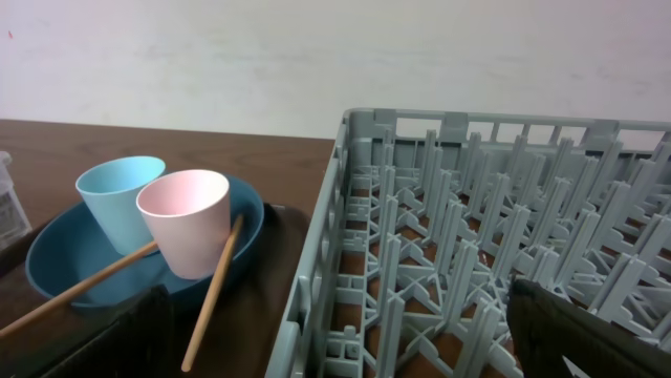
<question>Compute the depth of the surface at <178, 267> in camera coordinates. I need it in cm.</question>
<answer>about 30.8 cm</answer>
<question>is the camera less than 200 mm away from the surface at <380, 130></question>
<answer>no</answer>
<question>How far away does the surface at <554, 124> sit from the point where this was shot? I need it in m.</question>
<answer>about 0.437 m</answer>
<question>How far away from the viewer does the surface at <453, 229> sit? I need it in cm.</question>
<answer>about 29.2 cm</answer>
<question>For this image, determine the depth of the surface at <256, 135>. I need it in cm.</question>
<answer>about 64.0 cm</answer>
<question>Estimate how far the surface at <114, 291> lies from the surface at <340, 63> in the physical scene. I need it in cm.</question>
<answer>about 44.4 cm</answer>
